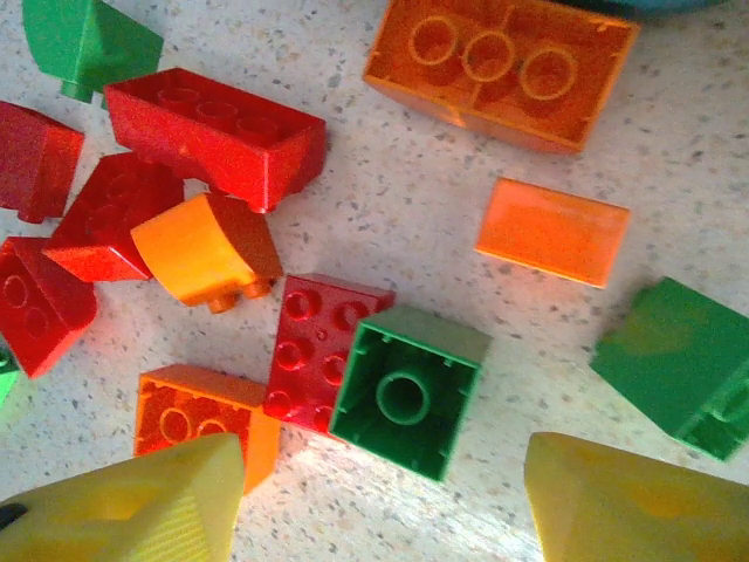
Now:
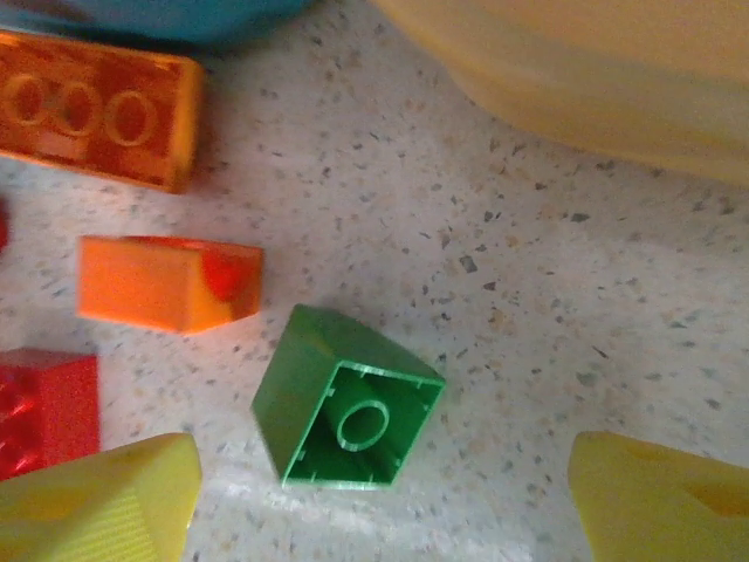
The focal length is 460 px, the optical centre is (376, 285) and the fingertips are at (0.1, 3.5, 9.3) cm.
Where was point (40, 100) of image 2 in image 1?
[445, 42]
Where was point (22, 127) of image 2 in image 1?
[421, 65]
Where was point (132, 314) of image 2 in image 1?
[543, 259]
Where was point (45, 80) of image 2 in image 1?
[454, 24]
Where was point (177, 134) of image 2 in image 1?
[604, 96]
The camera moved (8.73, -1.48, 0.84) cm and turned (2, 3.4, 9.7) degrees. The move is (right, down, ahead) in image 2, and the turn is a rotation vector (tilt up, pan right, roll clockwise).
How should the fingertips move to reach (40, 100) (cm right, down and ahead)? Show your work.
Same point in image 1: (445, 42)
Lens distortion: small
With the camera's turn undone = (445, 42) rotated by (-2, -3.4, -9.7) degrees = (377, 57)
Parallax in x = 377 - 40 = 337 px
Pixels from centre = 377 - 376 = 1 px
Depth = (focal length × move right - pixels from centre × move ahead) / parallax = (460 × 8.73 - 1 × 0.84) / 337 = (4015.8 - 0.84) / 337 = 4014.96 / 337 = 11.9 cm
Right of the camera ≈ -8.8 cm
Down from the camera ≈ -4.9 cm
Offset = (right, down, depth) - fingertips = (-8.8, -4.9, 11.9) - (0.1, 3.5, 9.3) = (-8.9, -8.4, 2.6) cm
Would the fingertips close on that exact spot? no
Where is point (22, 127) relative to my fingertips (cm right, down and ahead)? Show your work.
Same point in image 1: (421, 65)
Lens distortion: small
With the camera's turn undone = (421, 65) rotated by (-2, -3.4, -9.7) degrees = (358, 83)
Parallax in x = 358 - 22 = 336 px
Pixels from centre = 358 - 376 = -18 px
Depth = (focal length × move right - pixels from centre × move ahead) / parallax = (460 × 8.73 - (-18) × 0.84) / 336 = (4015.8 - (-15.12)) / 336 = 4030.92 / 336 = 12.0 cm
Right of the camera ≈ -9.4 cm
Down from the camera ≈ -4.2 cm
Offset = (right, down, depth) - fingertips = (-9.4, -4.2, 12.0) - (0.1, 3.5, 9.3) = (-9.5, -7.7, 2.7) cm
Would the fingertips close on that exact spot? no
